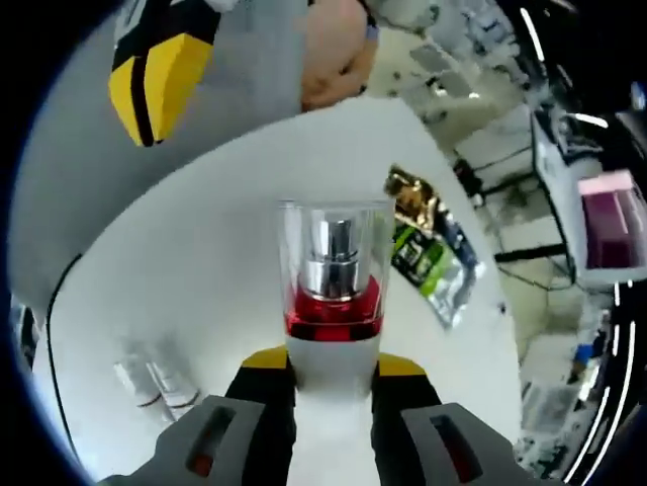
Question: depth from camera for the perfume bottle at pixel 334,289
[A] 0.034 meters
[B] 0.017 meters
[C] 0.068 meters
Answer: [C]

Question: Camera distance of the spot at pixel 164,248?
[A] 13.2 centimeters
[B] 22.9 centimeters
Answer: [A]

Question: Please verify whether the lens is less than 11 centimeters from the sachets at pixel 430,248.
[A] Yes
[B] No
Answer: [B]

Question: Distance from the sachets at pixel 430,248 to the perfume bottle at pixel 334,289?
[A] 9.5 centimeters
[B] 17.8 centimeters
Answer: [B]

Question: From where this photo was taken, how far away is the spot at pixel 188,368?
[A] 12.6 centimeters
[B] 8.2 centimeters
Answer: [A]

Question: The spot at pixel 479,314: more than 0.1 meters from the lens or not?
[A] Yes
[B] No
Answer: [A]

